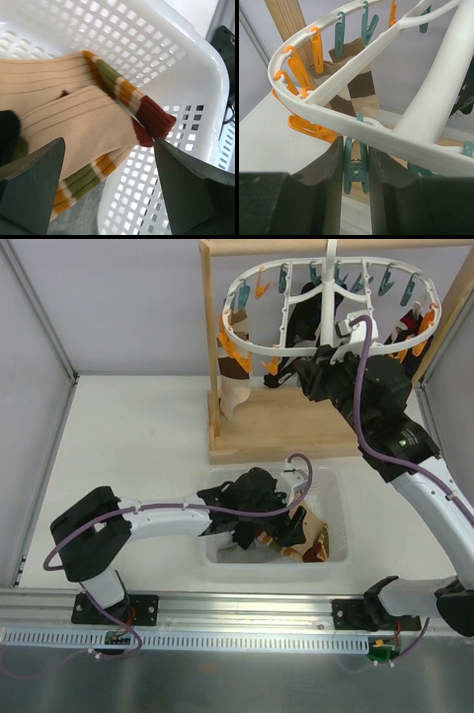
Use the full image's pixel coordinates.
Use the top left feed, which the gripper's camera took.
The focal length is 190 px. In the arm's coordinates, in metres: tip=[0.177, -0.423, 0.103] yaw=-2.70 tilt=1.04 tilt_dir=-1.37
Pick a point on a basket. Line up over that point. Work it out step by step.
Basket: pixel (197, 58)
Going straight down, the gripper lands at: (83, 146)
Offset right in the image ≈ 0.096 m
Offset up in the image ≈ 0.084 m
Image right, in the arm's axes = (cos(yaw), sin(yaw)) = (cos(-2.70), sin(-2.70)) = (-0.904, -0.427)
Image up, in the arm's axes = (-sin(yaw), cos(yaw)) = (0.427, -0.904)
Move = offset right × image right + offset up × image up = 0.096 × (-0.904, -0.427) + 0.084 × (0.427, -0.904) = (-0.051, -0.117) m
Goal = tip + move = (0.177, -0.423) + (-0.051, -0.117) = (0.126, -0.540) m
Length of the move = √((-0.051)² + (-0.117)²) = 0.128 m
Lined up before moving (within 0.02 m)? 0.128 ≥ 0.02, so no
